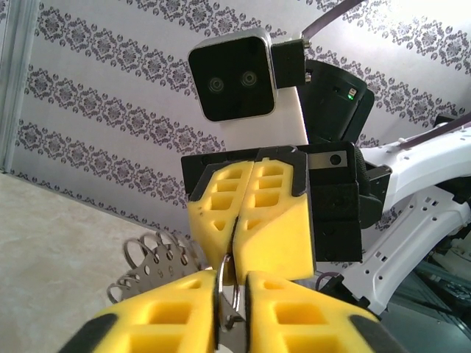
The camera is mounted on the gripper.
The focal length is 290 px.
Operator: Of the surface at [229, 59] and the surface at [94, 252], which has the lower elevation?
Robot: surface at [94, 252]
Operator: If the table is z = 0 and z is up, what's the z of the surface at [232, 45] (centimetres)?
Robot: 37
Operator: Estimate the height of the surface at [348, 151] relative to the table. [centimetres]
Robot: 34
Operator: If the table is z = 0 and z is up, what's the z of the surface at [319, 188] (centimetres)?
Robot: 32
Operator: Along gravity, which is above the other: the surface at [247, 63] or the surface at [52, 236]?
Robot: surface at [247, 63]
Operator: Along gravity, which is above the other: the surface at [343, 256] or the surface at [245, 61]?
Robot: surface at [245, 61]
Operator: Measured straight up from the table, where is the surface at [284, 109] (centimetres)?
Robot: 35
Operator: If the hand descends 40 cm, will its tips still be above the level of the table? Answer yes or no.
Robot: No
